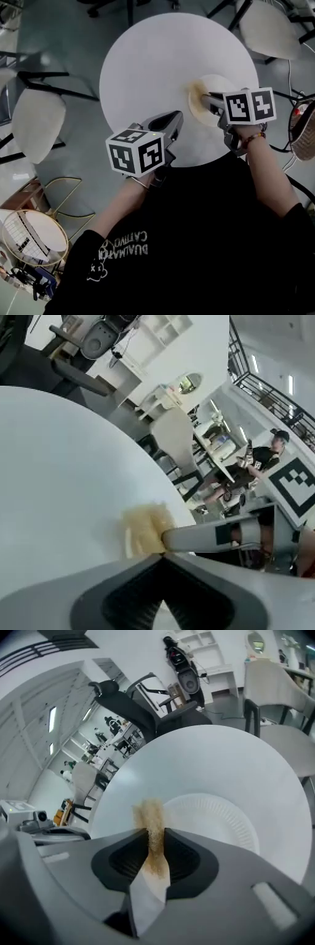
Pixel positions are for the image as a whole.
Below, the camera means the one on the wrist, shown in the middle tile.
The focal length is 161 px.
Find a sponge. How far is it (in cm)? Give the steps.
Pixel: (145, 527)
Endpoints: (124, 534), (174, 525)
Size in pixels = sqrt((174 - 124)**2 + (534 - 525)**2) = 51 px
Real size ~ 6.3 cm
Depth = focal length * real size / size in pixels = 161 * 6.3 / 51 = 19.9 cm
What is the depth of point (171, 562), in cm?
9.0
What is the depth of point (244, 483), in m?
1.932
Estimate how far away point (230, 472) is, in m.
2.000
